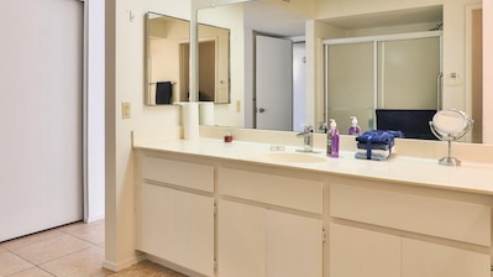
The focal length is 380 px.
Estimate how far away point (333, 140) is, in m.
2.268
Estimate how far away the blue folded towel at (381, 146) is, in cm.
210.9
